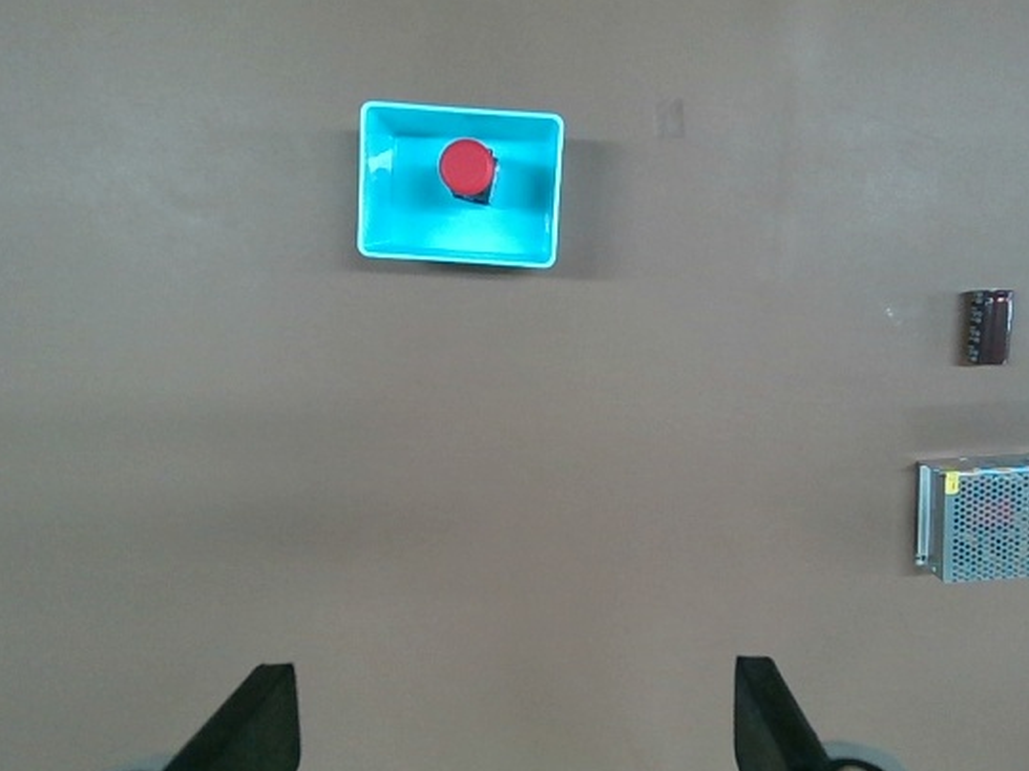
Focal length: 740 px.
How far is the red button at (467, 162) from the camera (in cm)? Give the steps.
Actual size ≈ 3.8 cm
Edge pixels: (467, 140), (467, 195)
Apparent size = 195 - 140 = 55 px
Distance from the camera = focal length · actual size / apparent size = 740 · 3.8 / 55 = 51.1 cm
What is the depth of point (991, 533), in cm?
61.8
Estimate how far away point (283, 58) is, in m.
0.575
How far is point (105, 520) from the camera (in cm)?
63.4
